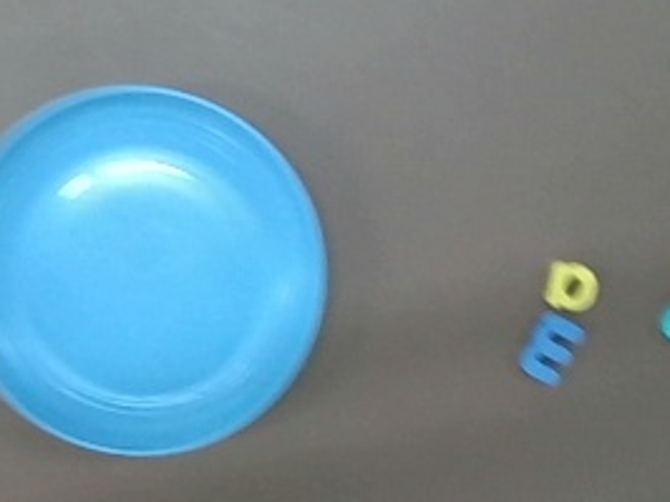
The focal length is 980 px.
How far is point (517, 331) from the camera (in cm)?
55.0
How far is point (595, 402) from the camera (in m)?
0.56
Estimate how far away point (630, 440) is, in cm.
56.2
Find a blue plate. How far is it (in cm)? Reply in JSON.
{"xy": [139, 271], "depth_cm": 53.6}
